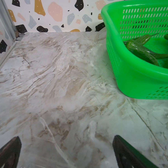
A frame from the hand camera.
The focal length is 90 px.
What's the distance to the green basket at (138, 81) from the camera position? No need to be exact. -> approx. 7 inches
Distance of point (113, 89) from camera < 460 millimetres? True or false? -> true
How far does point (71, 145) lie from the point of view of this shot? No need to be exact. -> approx. 6 inches
